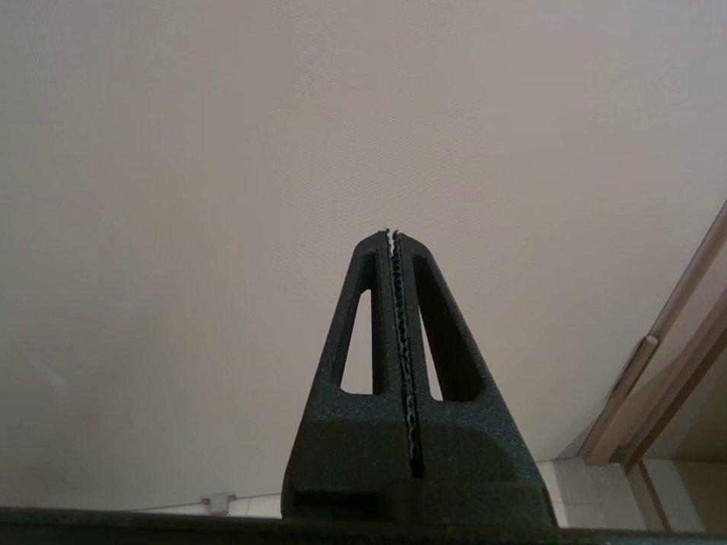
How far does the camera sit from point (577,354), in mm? 618 millimeters
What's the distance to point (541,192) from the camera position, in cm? 44.6 centimeters
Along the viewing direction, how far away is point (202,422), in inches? 25.2 inches
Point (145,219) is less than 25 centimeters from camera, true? No
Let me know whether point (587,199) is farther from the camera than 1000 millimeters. No
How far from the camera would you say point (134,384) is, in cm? 56.5 centimeters
